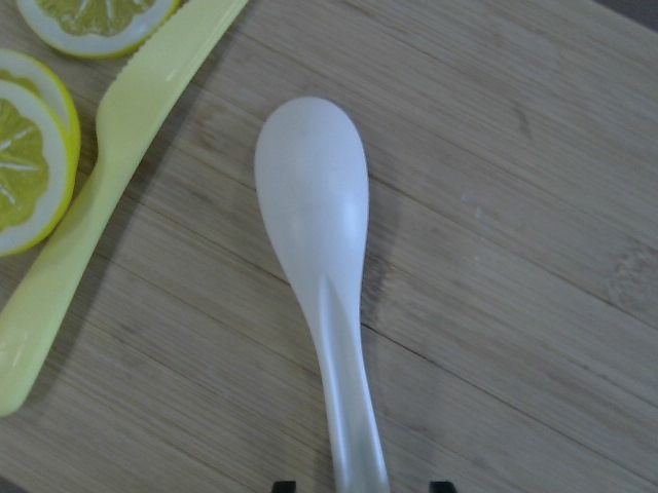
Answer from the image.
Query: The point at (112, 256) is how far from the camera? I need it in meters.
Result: About 0.172 meters.
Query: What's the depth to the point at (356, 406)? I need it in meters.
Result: Somewhere near 0.151 meters.
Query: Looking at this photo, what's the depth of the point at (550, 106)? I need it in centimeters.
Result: Roughly 16.4 centimeters from the viewpoint.
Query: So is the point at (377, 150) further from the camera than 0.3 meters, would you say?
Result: Nope
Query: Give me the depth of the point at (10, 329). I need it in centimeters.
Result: 16.3 centimeters.
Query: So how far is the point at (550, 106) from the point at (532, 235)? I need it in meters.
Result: Just about 0.045 meters.
